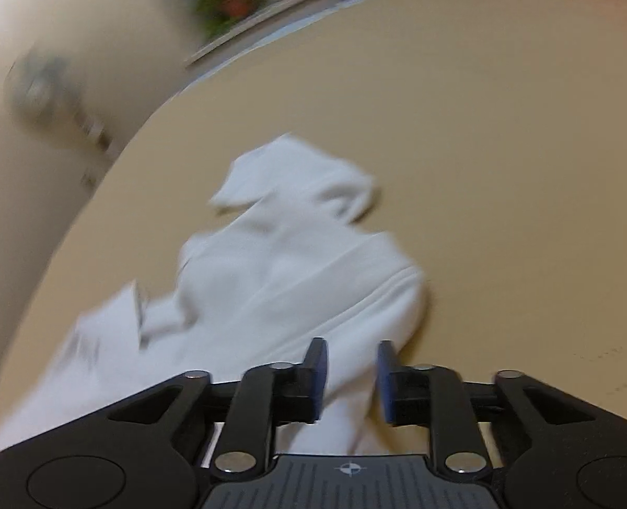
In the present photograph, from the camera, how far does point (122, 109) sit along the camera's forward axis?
1.823 metres

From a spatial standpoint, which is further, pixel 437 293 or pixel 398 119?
pixel 398 119

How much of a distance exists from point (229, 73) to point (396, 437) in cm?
117.2

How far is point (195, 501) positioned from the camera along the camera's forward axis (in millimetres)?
49

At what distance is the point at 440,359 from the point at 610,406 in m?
0.101

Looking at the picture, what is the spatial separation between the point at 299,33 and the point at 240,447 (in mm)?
1227

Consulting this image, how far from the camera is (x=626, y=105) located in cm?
26.4

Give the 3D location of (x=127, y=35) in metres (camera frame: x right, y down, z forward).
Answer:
(-0.966, -1.095, 1.594)

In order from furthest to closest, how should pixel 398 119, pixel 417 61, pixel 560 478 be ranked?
pixel 417 61
pixel 398 119
pixel 560 478

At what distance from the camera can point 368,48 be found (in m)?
0.669

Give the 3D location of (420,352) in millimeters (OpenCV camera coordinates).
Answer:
(62, 57, 219)

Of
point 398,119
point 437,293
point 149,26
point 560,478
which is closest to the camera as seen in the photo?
point 560,478

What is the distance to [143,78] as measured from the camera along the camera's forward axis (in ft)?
5.732

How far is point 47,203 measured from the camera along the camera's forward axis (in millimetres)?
1612

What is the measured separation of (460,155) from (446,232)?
0.317ft

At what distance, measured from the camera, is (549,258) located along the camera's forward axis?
0.216 meters

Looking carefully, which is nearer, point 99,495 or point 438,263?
point 99,495

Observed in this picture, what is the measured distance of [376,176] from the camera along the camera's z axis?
0.364 meters

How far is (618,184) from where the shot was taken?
0.220m

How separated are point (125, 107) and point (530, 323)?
214.3cm

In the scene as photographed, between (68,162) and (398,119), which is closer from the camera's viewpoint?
(398,119)

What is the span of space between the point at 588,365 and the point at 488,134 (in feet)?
0.788

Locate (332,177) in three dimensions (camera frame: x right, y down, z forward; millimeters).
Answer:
(17, -72, 359)
